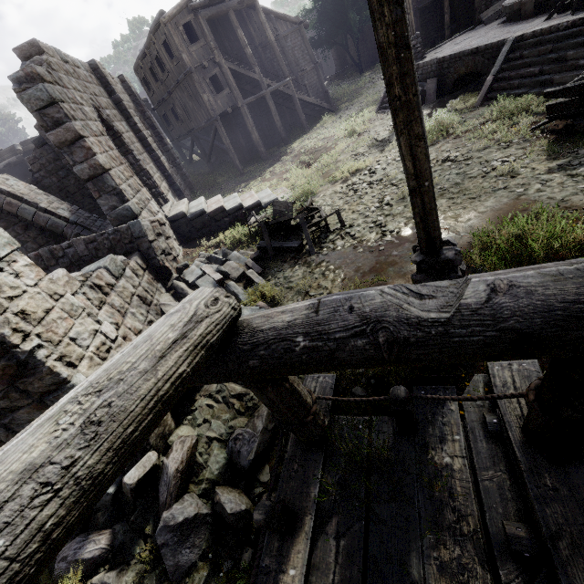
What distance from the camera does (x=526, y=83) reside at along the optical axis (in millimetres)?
9867

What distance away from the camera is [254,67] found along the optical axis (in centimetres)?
2044

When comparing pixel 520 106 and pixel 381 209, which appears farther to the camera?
pixel 520 106

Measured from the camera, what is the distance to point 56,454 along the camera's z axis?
103 cm

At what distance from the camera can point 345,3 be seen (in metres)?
30.6

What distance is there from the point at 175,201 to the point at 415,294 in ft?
50.3

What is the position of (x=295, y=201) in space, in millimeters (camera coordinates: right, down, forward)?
(127, -3600, 11578)

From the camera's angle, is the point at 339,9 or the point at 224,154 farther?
the point at 339,9

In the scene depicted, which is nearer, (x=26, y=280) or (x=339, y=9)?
(x=26, y=280)

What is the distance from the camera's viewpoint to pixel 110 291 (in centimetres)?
583

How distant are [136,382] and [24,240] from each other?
1961 centimetres

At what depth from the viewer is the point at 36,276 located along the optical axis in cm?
389

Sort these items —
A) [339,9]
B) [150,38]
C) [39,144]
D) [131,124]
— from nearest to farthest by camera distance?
[131,124] → [39,144] → [150,38] → [339,9]

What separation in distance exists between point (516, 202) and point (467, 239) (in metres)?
1.44

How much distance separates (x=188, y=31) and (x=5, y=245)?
75.2ft

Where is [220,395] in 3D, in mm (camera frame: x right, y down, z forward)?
(-1175, 1699, 4789)

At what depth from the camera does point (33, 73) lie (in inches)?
299

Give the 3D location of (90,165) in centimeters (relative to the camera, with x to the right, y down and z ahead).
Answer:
(-571, -359, 829)

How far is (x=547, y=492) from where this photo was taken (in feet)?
8.00

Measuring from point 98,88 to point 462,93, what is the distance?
1600 centimetres

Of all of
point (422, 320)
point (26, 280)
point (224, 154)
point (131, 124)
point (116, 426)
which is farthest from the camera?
point (224, 154)

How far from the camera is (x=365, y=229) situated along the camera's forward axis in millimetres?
7836

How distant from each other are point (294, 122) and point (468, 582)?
1134 inches
